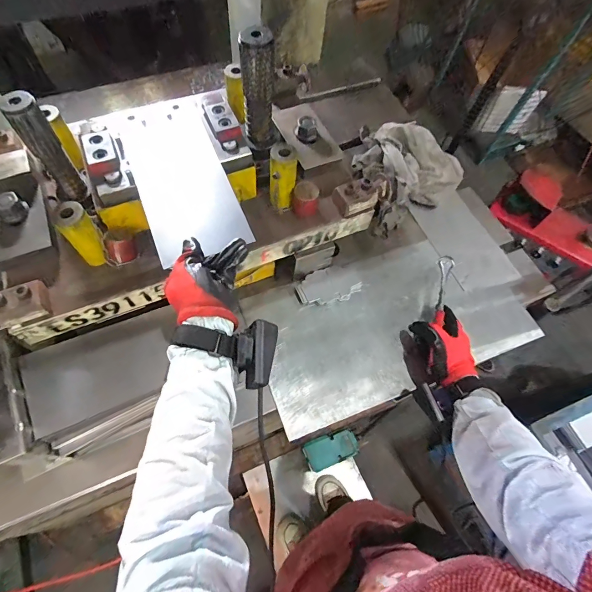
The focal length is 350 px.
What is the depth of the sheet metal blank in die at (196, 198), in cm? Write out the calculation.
Edges: (162, 111), (208, 254)
Physical size ≈ 20.9 cm
Size in pixels = √((208 − 162)² + (254 − 111)²) = 150 px
Distance = focal length × physical size ÷ size in pixels = 350 × 20.9 ÷ 150 = 48.8 cm
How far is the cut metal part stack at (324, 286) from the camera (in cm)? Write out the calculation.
Edges: (295, 296), (362, 281)
Physical size ≈ 12.7 cm
Size in pixels = √((362 − 295)² + (296 − 281)²) = 69 px
Distance = focal length × physical size ÷ size in pixels = 350 × 12.7 ÷ 69 = 64.4 cm
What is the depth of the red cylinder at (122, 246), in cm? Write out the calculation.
Edges: (118, 227), (125, 264)
Physical size ≈ 5.4 cm
Size in pixels = √((125 − 118)² + (264 − 227)²) = 38 px
Distance = focal length × physical size ÷ size in pixels = 350 × 5.4 ÷ 38 = 49.7 cm
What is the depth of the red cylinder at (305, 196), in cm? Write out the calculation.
Edges: (305, 179), (305, 218)
Physical size ≈ 6.1 cm
Size in pixels = 218 − 179 = 39 px
Distance = focal length × physical size ÷ size in pixels = 350 × 6.1 ÷ 39 = 54.7 cm
